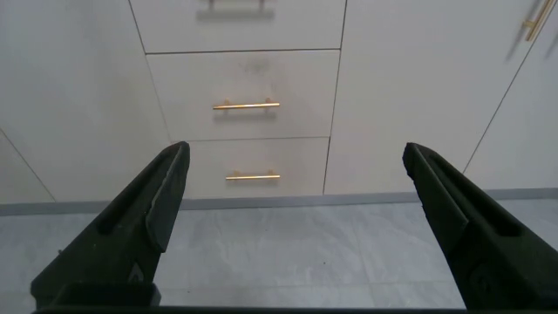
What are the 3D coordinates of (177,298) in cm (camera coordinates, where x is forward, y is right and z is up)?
(73.3, -26.1, -37.0)

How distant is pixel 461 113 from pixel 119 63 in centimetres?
79.6

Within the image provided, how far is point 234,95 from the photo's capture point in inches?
24.91

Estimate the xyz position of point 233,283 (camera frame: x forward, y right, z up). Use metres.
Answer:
(0.756, -0.119, -0.341)

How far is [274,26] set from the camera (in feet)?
1.770

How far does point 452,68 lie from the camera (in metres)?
0.616

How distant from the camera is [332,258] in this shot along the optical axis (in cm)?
80.0

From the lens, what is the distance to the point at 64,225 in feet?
2.983

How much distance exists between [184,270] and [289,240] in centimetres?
30.7

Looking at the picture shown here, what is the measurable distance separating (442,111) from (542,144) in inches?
13.44

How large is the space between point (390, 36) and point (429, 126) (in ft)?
0.921

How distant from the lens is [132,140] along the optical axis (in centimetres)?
71.4

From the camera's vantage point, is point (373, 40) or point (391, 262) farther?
point (391, 262)

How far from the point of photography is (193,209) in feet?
3.069

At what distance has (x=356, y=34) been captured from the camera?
1.826 ft

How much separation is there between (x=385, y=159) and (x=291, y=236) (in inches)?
13.98

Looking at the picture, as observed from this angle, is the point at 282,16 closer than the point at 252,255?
Yes

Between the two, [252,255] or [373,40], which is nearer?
[373,40]

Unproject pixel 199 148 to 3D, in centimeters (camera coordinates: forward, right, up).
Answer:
(73.2, -20.3, 2.1)

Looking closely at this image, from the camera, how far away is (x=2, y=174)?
0.794m

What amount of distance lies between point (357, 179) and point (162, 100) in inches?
22.49
